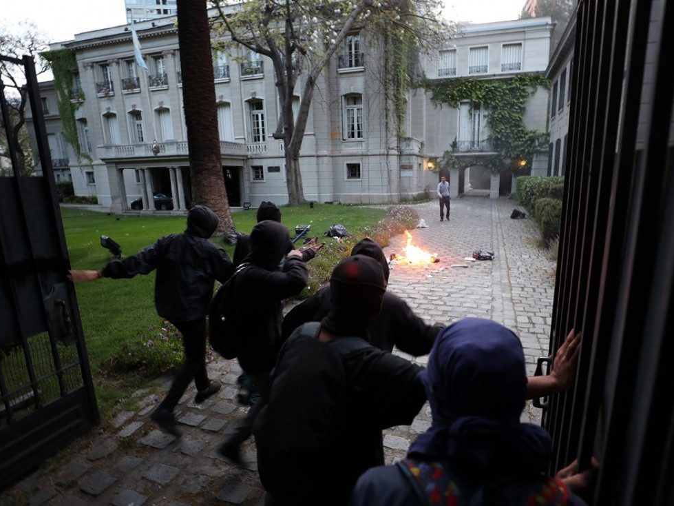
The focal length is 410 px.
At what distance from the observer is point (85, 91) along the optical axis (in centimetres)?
3334

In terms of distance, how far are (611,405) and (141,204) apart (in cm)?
3476

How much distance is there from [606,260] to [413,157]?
27.5 metres

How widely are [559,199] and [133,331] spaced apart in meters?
12.1

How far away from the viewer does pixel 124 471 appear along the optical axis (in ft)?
11.1

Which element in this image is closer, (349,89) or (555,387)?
(555,387)

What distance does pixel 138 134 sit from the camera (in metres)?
33.1

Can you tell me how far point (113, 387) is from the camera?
4664 millimetres

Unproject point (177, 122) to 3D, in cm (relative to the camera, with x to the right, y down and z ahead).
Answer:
(-1168, -957, 3061)

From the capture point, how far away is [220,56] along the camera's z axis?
29130 mm

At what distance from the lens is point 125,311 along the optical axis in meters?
6.94

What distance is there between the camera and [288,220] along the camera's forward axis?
16699mm

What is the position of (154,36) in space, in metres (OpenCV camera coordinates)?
(-12.82, -15.21, 29.47)

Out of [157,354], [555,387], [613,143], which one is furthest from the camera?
[157,354]

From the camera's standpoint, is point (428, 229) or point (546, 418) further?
point (428, 229)

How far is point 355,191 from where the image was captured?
2749 cm

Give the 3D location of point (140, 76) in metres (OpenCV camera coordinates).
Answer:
(-14.55, -13.03, 31.02)

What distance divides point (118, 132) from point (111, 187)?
14.6 feet

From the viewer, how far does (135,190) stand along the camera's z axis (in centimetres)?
3359

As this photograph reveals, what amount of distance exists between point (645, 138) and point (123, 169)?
116 ft

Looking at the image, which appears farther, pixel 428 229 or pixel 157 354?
pixel 428 229

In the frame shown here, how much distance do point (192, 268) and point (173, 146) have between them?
27467 mm

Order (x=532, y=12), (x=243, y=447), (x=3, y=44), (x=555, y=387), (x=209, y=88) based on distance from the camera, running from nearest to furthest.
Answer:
(x=555, y=387)
(x=243, y=447)
(x=209, y=88)
(x=3, y=44)
(x=532, y=12)
